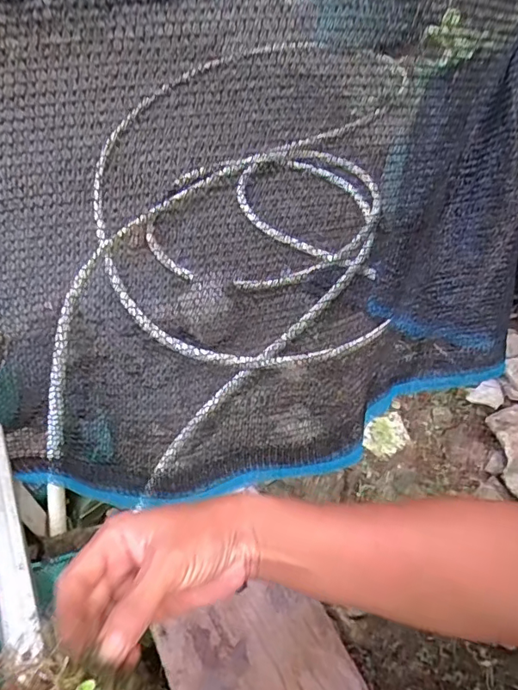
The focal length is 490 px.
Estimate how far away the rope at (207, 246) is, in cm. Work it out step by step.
Endpoints: (231, 54), (231, 489)
Physical size ~ 42.4 cm
Size in the image = 489 - 54 = 435 px
Depth = focal length * physical size / size in the image = 490 * 42.4 / 435 = 47.8 cm
